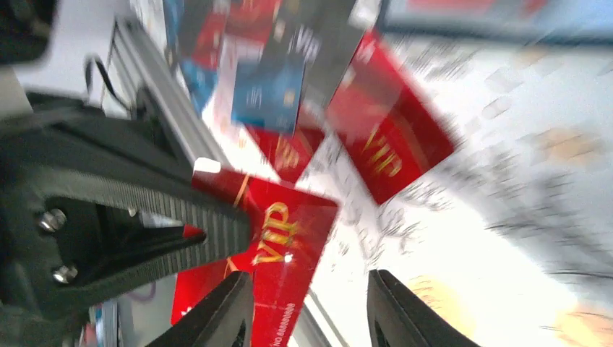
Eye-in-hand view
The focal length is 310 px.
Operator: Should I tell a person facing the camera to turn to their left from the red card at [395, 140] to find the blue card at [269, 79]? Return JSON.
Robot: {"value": "no"}
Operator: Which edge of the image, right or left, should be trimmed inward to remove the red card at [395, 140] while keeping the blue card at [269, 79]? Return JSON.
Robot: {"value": "right"}
